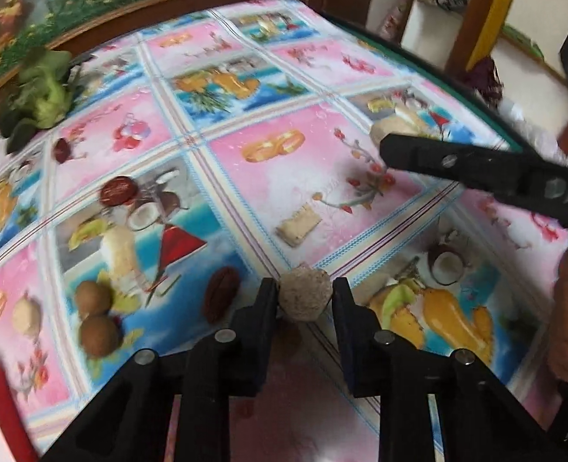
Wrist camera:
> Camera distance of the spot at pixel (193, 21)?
341 millimeters
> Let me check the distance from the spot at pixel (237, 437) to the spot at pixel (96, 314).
97 millimeters
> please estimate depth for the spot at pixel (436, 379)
61 millimeters
